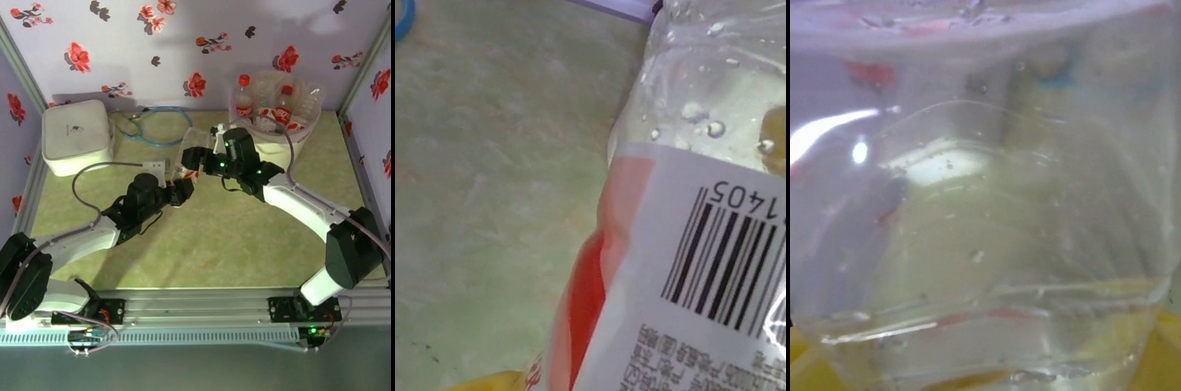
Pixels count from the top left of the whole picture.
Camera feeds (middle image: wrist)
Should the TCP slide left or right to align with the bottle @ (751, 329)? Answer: right
